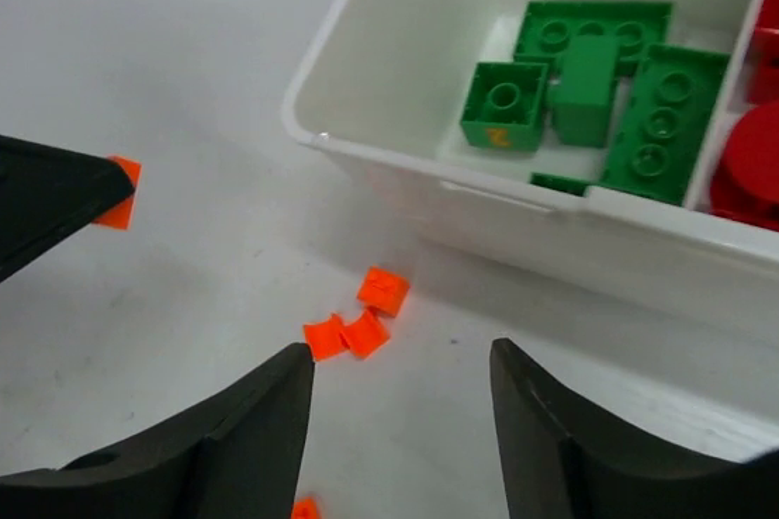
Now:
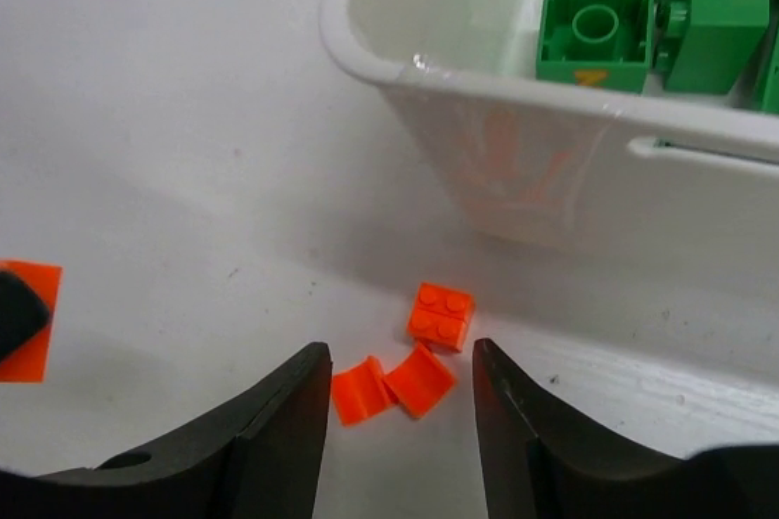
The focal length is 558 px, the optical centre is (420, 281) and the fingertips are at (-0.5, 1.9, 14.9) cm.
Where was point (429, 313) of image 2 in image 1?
[373, 288]
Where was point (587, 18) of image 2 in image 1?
[499, 92]
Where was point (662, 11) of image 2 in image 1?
[547, 90]
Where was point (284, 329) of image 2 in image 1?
[286, 290]
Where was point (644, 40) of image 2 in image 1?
[532, 109]
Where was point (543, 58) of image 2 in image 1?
[464, 119]
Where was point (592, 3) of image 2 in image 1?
[504, 81]
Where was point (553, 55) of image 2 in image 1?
[474, 116]
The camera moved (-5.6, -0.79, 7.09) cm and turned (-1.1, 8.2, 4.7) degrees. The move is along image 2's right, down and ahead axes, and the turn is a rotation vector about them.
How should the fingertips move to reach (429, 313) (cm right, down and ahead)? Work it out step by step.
Same point in image 1: (373, 288)
Lens distortion: small
With the camera's turn undone = (373, 288) rotated by (1.1, -8.2, -4.7) degrees = (291, 285)
Shift in x = 291 - 429 = -138 px
Pixels from centre = 291 - 420 = -129 px
Depth = (focal length × move right - pixels from centre × move ahead) / shift = (558 × (-5.6) - (-129) × 7.09) / (-138) = (-3124.8 - (-914.61)) / (-138) = -2210.19 / (-138) = 16.0 cm
Right of the camera = (x - centre x) × depth / focal length = (429 - 420) × 16.0 / 558 = 0.3 cm
Down from the camera = (y - centre y) × depth / focal length = (313 - 281) × 16.0 / 558 = 0.9 cm
Offset = (right, down, depth) - fingertips = (0.3, 0.9, 16.0) - (-0.5, 1.9, 14.9) = (0.8, -1.0, 1.1) cm
Between the fingers? maybe
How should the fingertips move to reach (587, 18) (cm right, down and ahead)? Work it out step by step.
Same point in image 1: (499, 92)
Lens distortion: small
With the camera's turn undone = (499, 92) rotated by (1.1, -8.2, -4.7) degrees = (403, 79)
Shift in x = 403 - 587 = -184 px
Pixels from centre = 403 - 420 = -17 px
Depth = (focal length × move right - pixels from centre × move ahead) / shift = (558 × (-5.6) - (-17) × 7.09) / (-184) = (-3124.8 - (-120.53)) / (-184) = -3004.27 / (-184) = 16.3 cm
Right of the camera = (x - centre x) × depth / focal length = (587 - 420) × 16.3 / 558 = 4.9 cm
Down from the camera = (y - centre y) × depth / focal length = (18 - 281) × 16.3 / 558 = -7.7 cm
Offset = (right, down, depth) - fingertips = (4.9, -7.7, 16.3) - (-0.5, 1.9, 14.9) = (5.4, -9.6, 1.4) cm
Between the fingers? no
